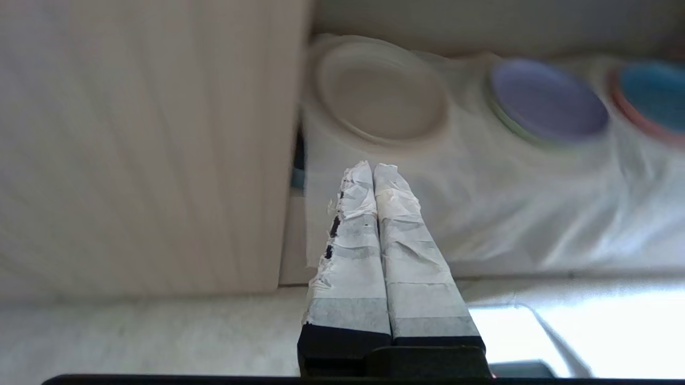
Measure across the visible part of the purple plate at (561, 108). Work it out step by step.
Real span ≈ 18.8 cm
Edges: (491, 77), (605, 128)
Span in pixels = √((605 − 491)² + (128 − 77)²) = 125 px
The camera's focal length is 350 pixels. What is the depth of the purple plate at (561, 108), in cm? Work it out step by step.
Depth = focal length × real span / span in pixels = 350 × 18.8 / 125 = 52.6 cm
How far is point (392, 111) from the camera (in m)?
0.492
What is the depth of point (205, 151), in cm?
32.5
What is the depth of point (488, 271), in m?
0.830
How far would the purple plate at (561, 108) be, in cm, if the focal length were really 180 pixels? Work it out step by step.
Depth = focal length × real span / span in pixels = 180 × 18.8 / 125 = 27.1 cm
